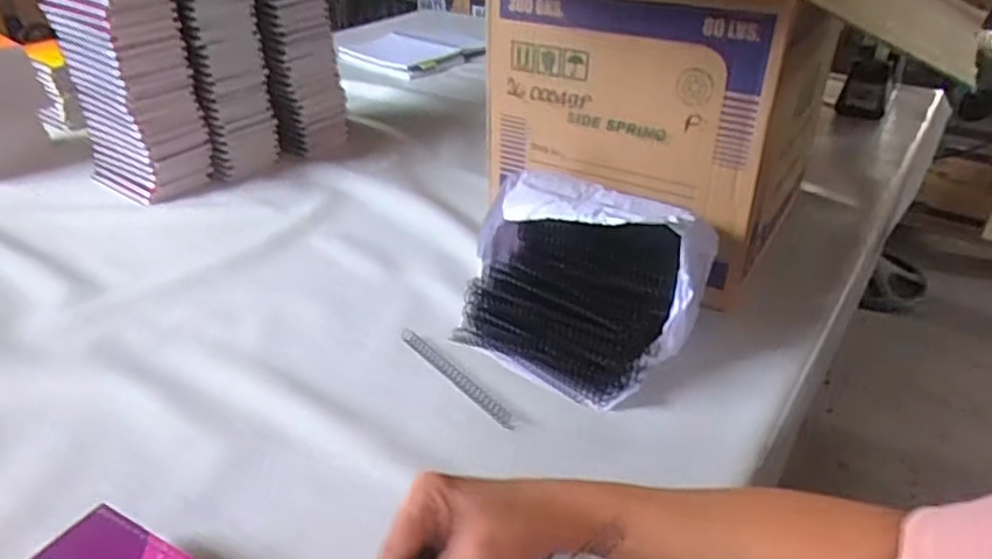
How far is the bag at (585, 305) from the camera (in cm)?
61.4
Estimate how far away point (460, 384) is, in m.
0.588
